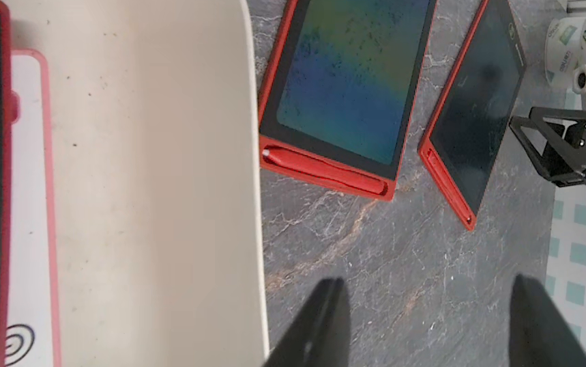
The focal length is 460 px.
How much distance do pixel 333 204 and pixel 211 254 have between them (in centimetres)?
14.0

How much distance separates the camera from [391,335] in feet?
1.294

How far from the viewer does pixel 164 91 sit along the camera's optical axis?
18.9 centimetres

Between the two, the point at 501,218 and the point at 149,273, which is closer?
the point at 149,273

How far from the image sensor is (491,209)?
51.8cm

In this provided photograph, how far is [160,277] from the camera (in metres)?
0.217

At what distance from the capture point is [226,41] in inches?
6.26

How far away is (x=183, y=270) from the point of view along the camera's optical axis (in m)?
0.206

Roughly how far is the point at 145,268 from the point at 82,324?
0.027 m

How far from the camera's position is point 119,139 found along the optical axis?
0.691ft

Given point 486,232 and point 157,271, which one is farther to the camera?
point 486,232

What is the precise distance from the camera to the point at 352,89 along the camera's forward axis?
311 millimetres

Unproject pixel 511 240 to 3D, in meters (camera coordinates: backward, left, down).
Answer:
(-0.583, -0.291, 0.074)

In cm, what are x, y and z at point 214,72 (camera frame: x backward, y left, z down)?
(-16.8, 2.6, -3.7)

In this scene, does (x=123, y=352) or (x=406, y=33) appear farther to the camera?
(x=406, y=33)

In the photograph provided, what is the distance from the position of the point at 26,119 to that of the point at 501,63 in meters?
0.465

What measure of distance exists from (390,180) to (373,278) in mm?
71

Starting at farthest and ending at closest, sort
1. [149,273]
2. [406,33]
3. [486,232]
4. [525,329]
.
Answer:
[486,232], [406,33], [149,273], [525,329]

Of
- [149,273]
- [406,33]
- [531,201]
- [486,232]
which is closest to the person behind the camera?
[149,273]

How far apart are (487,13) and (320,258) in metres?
0.315

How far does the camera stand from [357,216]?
340mm

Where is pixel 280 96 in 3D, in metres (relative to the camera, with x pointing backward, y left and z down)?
(-0.268, 0.005, -0.047)

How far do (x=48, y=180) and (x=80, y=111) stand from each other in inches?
0.99
